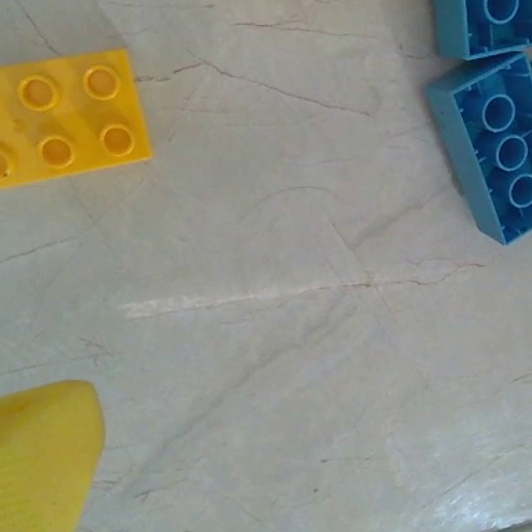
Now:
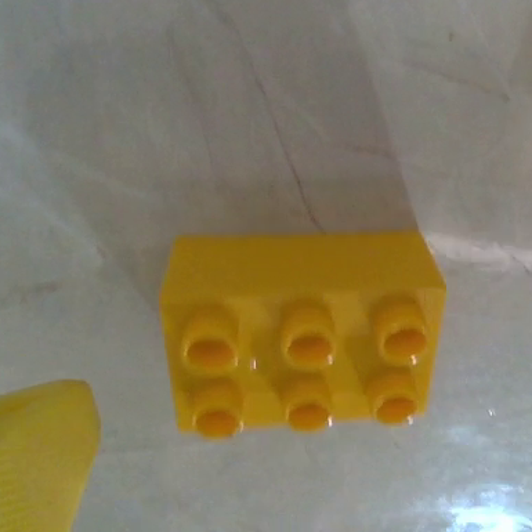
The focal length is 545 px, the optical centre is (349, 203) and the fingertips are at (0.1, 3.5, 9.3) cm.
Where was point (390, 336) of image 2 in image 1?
[89, 77]
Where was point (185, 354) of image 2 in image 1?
out of view
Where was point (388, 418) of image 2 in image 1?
[114, 147]
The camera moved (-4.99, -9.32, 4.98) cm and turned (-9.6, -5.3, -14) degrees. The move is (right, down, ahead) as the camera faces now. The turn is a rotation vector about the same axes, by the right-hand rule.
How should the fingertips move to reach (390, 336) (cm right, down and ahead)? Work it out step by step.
Same point in image 1: (89, 77)
Lens distortion: small
Without the rotation = (89, 77) rotated by (9.6, 5.3, 14) degrees = (184, -73)
Shift in y = -73 − 336 = -409 px
Pixels from centre = -73 − 203 = -276 px
Depth = (focal length × move down − pixels from centre × move ahead) / shift = (545 × (-9.32) − (-276) × 4.98) / (-409) = (-5079.4 − (-1374.48)) / (-409) = -3704.92 / (-409) = 9.1 cm
Right of the camera = (x − centre x) × depth / focal length = (390 − 349) × 9.1 / 545 = 0.7 cm
Down from the camera = (y − centre y) × depth / focal length = (336 − 203) × 9.1 / 545 = 2.2 cm
From the fingertips = (right, down, depth) − fingertips = (0.7, 2.2, 9.1) − (0.1, 3.5, 9.3) = (0.6, -1.3, -0.2) cm
Between the fingers? maybe
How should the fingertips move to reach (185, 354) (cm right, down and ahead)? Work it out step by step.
Same point in image 1: out of view, so can't triangulate
Depth by eye ≈ 8.5 cm
Right of the camera = (x − centre x) × depth / focal length = (185 − 349) × 8.5 / 545 = -2.6 cm
Down from the camera = (y − centre y) × depth / focal length = (354 − 203) × 8.5 / 545 = 2.4 cm
From the fingertips = (right, down, depth) − fingertips = (-2.6, 2.4, 8.5) − (0.1, 3.5, 9.3) = (-2.7, -1.1, -0.8) cm
Between the fingers? maybe
